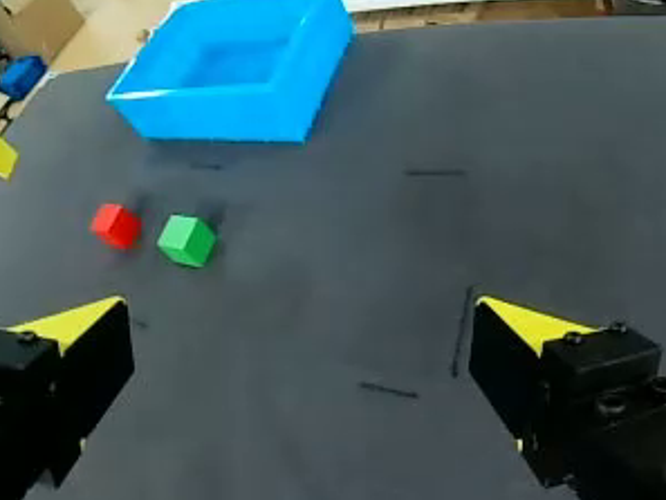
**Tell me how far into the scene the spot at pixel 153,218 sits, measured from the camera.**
It's roughly 42.5 cm from the lens.

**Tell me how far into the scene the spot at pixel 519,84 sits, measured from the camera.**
It's roughly 35.0 cm from the lens.

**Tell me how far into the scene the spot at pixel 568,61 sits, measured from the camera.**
It's roughly 34.2 cm from the lens.

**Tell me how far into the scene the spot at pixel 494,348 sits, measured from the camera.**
It's roughly 10.2 cm from the lens.

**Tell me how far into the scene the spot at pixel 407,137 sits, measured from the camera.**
It's roughly 36.6 cm from the lens.

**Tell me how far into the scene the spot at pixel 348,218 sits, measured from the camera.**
It's roughly 34.9 cm from the lens.

